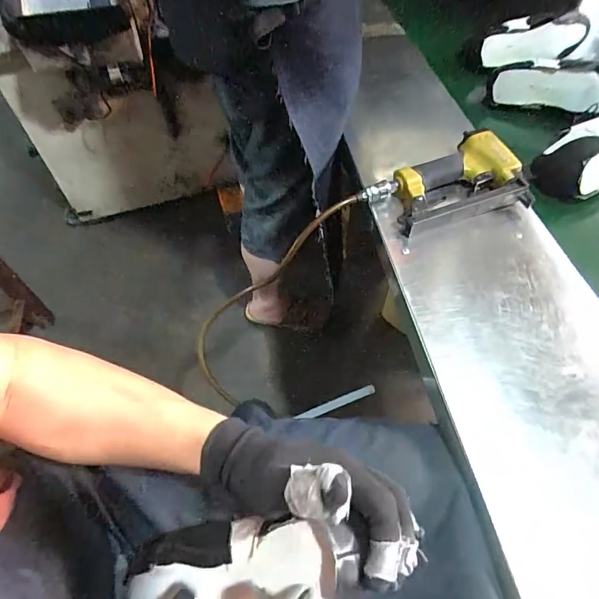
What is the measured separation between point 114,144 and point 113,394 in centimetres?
108.1

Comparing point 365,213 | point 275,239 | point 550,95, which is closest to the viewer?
point 550,95

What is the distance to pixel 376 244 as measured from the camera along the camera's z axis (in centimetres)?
108.3

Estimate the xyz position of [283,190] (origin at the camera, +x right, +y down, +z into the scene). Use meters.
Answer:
(-0.032, -0.220, 0.821)

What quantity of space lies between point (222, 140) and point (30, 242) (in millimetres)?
1339

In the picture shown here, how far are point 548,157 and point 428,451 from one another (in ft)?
1.584

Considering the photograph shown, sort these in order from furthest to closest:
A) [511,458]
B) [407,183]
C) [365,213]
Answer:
1. [365,213]
2. [407,183]
3. [511,458]

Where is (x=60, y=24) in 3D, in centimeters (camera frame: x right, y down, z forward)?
(-46.7, -53.9, 78.8)

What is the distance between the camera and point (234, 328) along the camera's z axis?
1285 mm

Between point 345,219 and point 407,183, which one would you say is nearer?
point 407,183

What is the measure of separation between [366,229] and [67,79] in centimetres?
80.5

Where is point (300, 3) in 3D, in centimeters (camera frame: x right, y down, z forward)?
(0.1, -40.8, 54.1)

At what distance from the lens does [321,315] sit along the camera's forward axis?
1.230 metres

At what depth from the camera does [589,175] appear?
0.591 m

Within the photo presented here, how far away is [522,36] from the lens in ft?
2.792

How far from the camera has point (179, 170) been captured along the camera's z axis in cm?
129.5

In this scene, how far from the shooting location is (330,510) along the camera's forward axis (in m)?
0.236

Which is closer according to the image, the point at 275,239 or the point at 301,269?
the point at 275,239

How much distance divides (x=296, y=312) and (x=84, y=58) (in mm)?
800

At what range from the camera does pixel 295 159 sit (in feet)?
2.458

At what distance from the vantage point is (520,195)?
0.562 m

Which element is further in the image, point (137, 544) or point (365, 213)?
point (365, 213)

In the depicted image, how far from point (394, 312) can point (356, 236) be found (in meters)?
0.250
